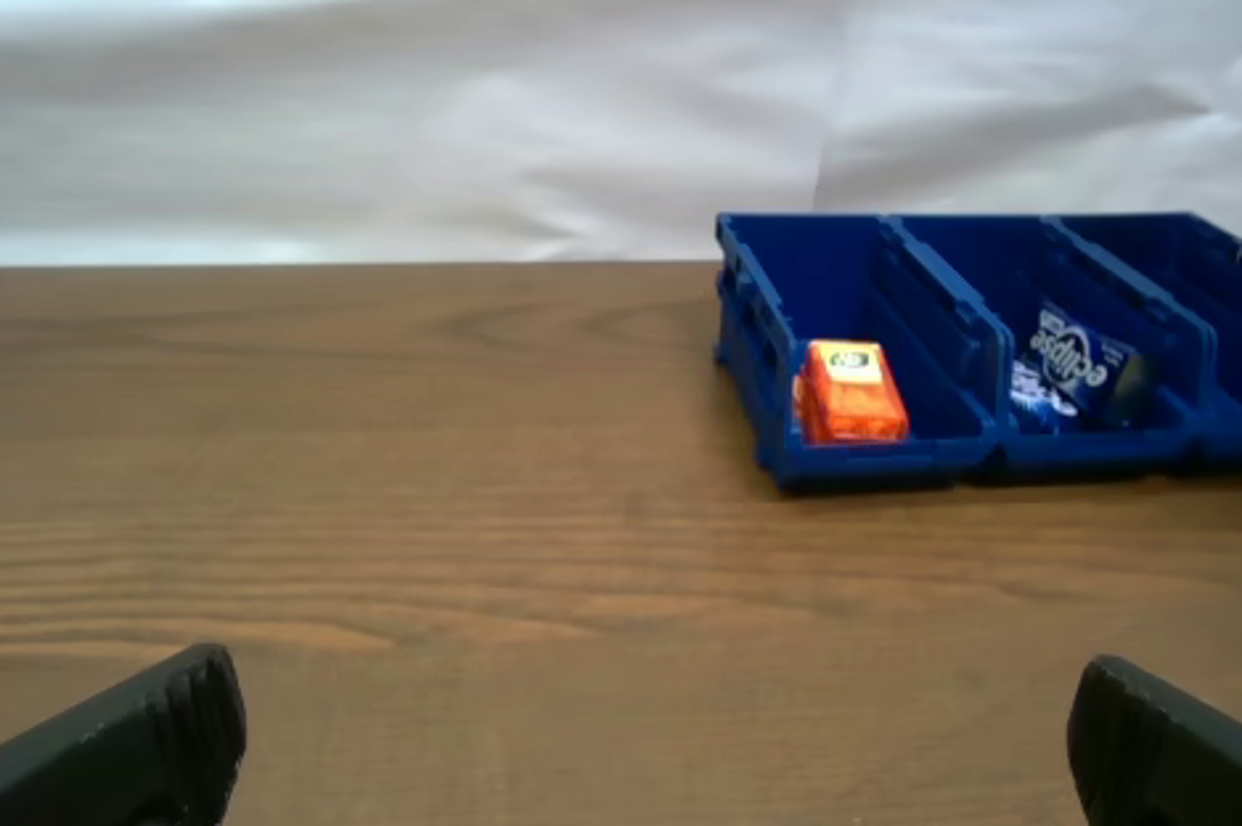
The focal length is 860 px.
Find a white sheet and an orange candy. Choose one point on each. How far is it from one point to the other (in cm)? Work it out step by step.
White sheet: pixel (131, 86), depth ≈ 52.2 cm
Orange candy: pixel (848, 401), depth ≈ 39.0 cm
Gap in the image plane ≈ 44.9 cm
Depth gap = 52.2 - 39.0 = 13.2 cm
Distance = sqrt(gap in the image plane^2 + depth gap^2) = sqrt(44.9^2 + 13.2^2) = 46.8 cm
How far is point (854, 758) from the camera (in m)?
0.29
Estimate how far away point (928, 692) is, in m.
0.31
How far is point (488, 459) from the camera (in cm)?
42.1
